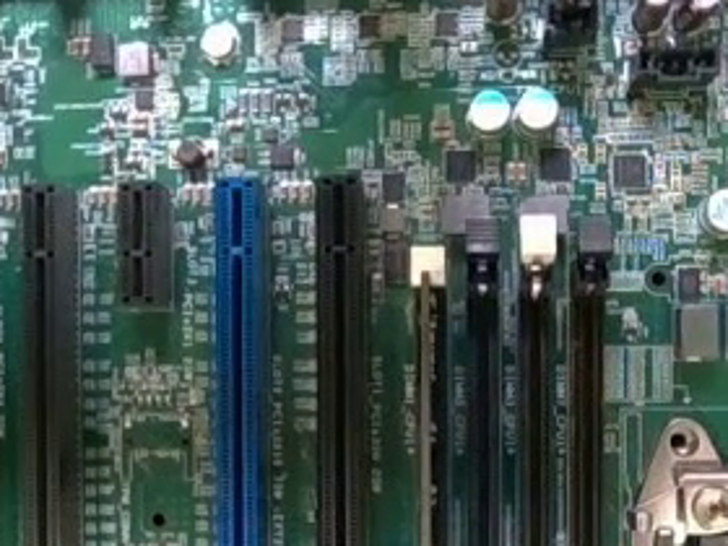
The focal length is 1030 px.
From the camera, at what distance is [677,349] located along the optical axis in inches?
7.96

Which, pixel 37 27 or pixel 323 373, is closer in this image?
pixel 323 373

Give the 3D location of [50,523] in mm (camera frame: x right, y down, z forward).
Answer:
(-64, 51, 205)

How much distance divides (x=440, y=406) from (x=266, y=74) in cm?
7.8

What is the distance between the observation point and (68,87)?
0.222 meters

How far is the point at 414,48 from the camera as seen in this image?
8.47 inches

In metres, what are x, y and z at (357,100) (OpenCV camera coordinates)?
(-0.001, -0.035, 0.216)

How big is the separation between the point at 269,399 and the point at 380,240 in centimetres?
4.0

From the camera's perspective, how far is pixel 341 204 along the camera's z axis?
20.6 centimetres

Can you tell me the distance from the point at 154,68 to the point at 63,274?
0.047 m

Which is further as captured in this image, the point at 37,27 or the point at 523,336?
the point at 37,27

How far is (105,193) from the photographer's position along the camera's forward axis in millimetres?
219

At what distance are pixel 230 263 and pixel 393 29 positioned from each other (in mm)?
59

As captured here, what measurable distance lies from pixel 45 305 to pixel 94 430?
29 millimetres

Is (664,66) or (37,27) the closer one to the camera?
(664,66)

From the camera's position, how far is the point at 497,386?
0.203 m

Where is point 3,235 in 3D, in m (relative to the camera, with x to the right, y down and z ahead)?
(-0.077, -0.008, 0.221)

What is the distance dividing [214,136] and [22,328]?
5.8 cm

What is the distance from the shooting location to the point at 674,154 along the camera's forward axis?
208 millimetres

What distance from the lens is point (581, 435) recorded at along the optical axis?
19.8 cm

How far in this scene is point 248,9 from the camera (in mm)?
220
